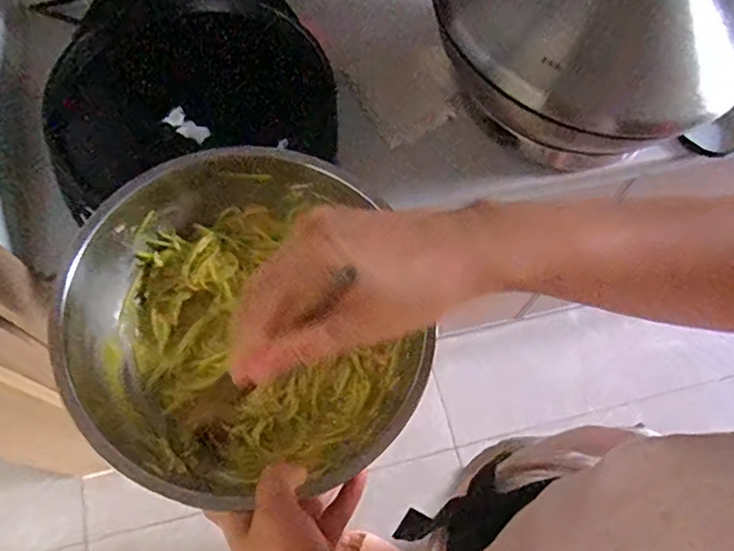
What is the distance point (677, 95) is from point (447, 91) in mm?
241

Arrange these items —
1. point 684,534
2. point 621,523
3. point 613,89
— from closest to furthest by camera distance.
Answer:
1. point 684,534
2. point 621,523
3. point 613,89

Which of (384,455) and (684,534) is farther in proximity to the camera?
(384,455)

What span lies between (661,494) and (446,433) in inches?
42.50

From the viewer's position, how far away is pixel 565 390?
4.280 ft

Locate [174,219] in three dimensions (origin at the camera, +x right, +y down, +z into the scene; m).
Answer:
(-0.146, -0.043, 0.439)

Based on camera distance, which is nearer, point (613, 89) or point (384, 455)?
point (613, 89)

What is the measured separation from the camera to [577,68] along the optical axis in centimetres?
49.7

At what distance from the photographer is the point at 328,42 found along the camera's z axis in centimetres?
74.8

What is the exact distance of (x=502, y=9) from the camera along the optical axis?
50.5cm

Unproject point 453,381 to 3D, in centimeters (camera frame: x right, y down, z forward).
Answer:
(19.5, 23.9, 130.6)

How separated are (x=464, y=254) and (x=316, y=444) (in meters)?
0.201

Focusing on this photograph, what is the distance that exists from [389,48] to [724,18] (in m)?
0.357

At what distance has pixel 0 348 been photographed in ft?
1.738

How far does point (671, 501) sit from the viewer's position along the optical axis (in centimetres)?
24.8

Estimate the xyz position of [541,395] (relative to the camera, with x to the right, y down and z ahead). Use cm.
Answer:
(39.6, 27.1, 131.6)

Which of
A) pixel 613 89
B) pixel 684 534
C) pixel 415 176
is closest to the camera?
pixel 684 534

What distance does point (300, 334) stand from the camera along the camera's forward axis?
0.847 ft

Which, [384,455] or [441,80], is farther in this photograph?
[384,455]

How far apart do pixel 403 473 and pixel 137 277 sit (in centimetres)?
96.8

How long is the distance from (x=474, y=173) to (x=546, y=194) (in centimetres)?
8.5

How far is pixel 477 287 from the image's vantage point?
0.270m

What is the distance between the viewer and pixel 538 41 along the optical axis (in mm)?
498
